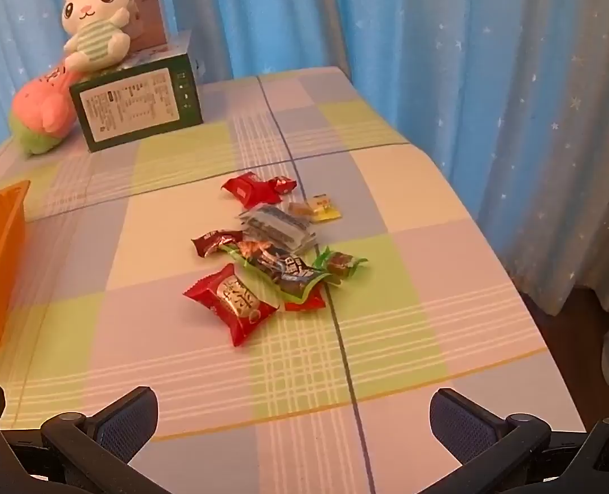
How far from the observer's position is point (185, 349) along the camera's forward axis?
0.335 metres

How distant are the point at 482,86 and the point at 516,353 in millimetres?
789

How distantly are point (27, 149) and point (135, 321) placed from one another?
53.6 centimetres

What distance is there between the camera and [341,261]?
1.246ft

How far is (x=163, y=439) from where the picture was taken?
27.5 centimetres

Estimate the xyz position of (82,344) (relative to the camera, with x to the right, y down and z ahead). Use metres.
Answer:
(-0.205, 0.087, 0.345)

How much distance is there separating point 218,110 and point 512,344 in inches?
23.42

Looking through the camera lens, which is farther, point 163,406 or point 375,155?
point 375,155

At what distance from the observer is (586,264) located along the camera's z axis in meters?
1.081

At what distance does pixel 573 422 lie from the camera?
0.250m

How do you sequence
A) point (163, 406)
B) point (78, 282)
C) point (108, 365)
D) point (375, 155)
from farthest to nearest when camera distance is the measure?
point (375, 155)
point (78, 282)
point (108, 365)
point (163, 406)

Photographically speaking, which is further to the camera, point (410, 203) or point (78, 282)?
point (410, 203)

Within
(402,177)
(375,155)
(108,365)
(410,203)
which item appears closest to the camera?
(108,365)

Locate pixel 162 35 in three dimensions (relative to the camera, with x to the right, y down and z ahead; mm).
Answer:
(-253, -394, 676)

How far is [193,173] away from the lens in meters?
0.544

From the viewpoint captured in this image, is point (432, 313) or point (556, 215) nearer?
point (432, 313)

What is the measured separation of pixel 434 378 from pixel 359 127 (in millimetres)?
416

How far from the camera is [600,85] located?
78.0 cm

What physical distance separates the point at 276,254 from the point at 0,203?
1.319 ft

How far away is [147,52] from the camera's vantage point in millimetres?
650

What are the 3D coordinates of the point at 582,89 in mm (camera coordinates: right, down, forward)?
(675, -402, 820)

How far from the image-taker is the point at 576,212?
1.012m

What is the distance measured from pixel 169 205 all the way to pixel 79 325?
190 millimetres
